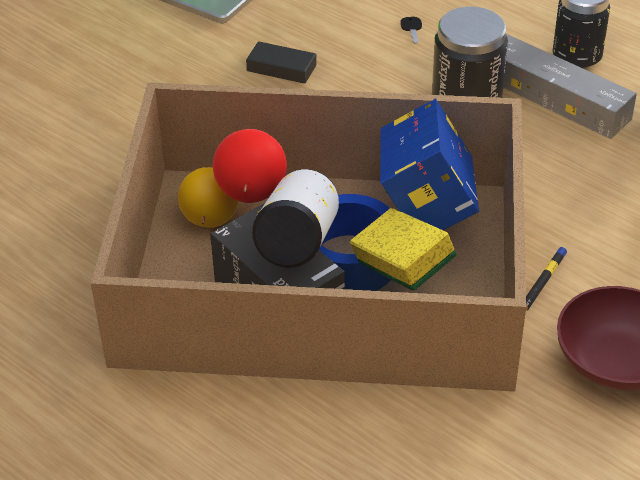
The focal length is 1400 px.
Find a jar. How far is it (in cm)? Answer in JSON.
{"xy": [470, 53], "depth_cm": 156.9}
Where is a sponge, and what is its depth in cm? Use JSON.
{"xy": [403, 248], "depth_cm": 133.9}
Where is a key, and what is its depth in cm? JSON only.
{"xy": [411, 26], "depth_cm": 176.6}
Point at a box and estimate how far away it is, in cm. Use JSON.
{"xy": [428, 167], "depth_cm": 136.7}
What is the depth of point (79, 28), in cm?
177.9
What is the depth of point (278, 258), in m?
1.306
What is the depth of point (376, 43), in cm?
174.6
